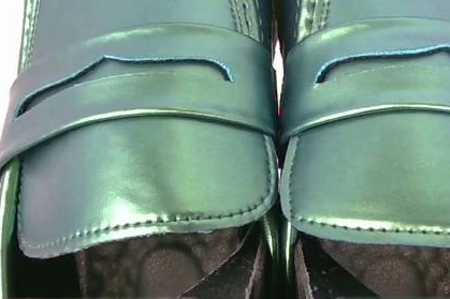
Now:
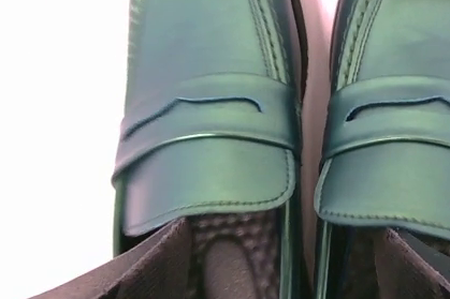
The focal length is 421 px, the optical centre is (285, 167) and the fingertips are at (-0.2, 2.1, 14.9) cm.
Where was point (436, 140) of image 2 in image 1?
[446, 108]
